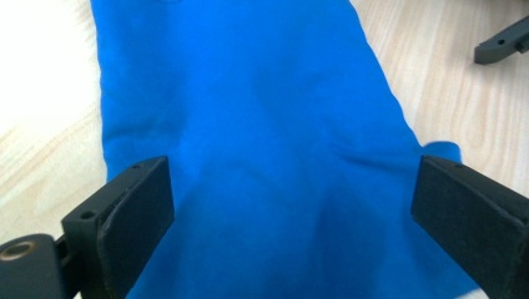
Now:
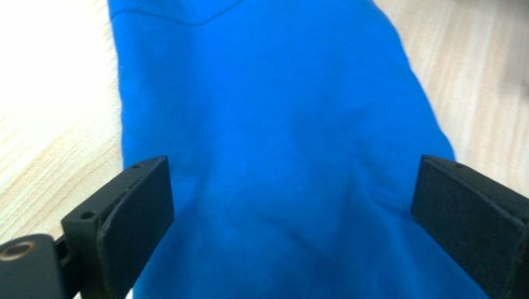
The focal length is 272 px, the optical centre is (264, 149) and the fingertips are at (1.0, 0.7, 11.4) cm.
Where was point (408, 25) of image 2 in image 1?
[368, 7]
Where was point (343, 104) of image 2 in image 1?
[304, 70]
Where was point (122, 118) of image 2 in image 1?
[102, 84]
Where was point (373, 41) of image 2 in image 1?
[332, 17]
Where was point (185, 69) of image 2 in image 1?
[160, 42]
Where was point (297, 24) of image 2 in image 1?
[263, 2]
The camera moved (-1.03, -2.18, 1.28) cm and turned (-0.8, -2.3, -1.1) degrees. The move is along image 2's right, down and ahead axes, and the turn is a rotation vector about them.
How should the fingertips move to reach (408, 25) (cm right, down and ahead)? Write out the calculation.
In image 1: (368, 7)
Lens distortion: small
With the camera's turn undone = (368, 7) rotated by (0.8, 2.3, 1.1) degrees = (384, 2)
Shift in x = 384 − 408 = -24 px
Pixels from centre = 384 − 264 = 120 px
Depth = (focal length × move right − pixels from centre × move ahead) / shift = (272 × (-1.03) − 120 × 1.28) / (-24) = (-280.16 − 153.6) / (-24) = -433.76 / (-24) = 18.1 cm
Right of the camera ≈ 9.7 cm
Down from the camera ≈ -8.4 cm
From the fingertips = (right, down, depth) − fingertips = (9.7, -8.4, 18.1) − (1.0, 0.7, 11.4) = (8.7, -9.1, 6.7) cm
Between the fingers? no
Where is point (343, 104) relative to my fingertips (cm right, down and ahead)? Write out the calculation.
In image 1: (304, 70)
Lens distortion: small
With the camera's turn undone = (304, 70) rotated by (0.8, 2.3, 1.1) degrees = (317, 66)
Shift in y = 66 − 104 = -38 px
Pixels from centre = 66 − 149 = -83 px
Depth = (focal length × move down − pixels from centre × move ahead) / shift = (272 × (-2.18) − (-83) × 1.28) / (-38) = (-592.96 − (-106.24)) / (-38) = -486.72 / (-38) = 12.8 cm
Right of the camera = (x − centre x) × depth / focal length = (343 − 264) × 12.8 / 272 = 3.7 cm
Down from the camera = (y − centre y) × depth / focal length = (104 − 149) × 12.8 / 272 = -2.1 cm
From the fingertips = (right, down, depth) − fingertips = (3.7, -2.1, 12.8) − (1.0, 0.7, 11.4) = (2.7, -2.8, 1.4) cm
Between the fingers? no
